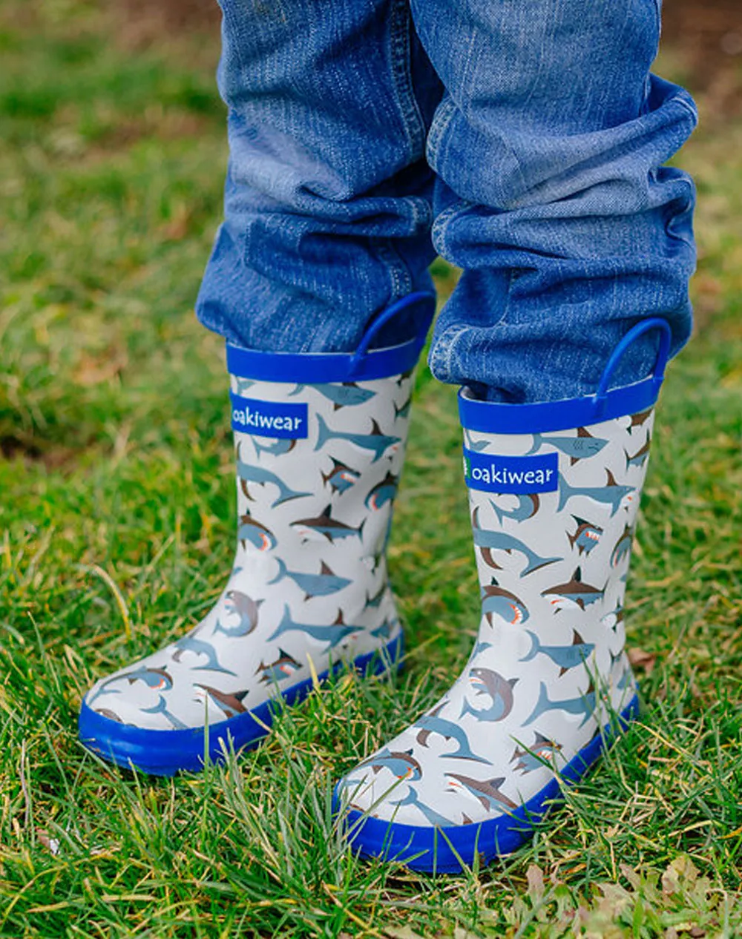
The range from the camera to the oakiwear logo label at pixel (511, 472) is 713mm.
The distance between the camera and the blue rubber sole at pixel (216, 734) comes out to 766mm.
Measured point to point, the blue rubber sole at pixel (216, 734) and the oakiwear logo label at pixel (511, 472) are 180mm apart.
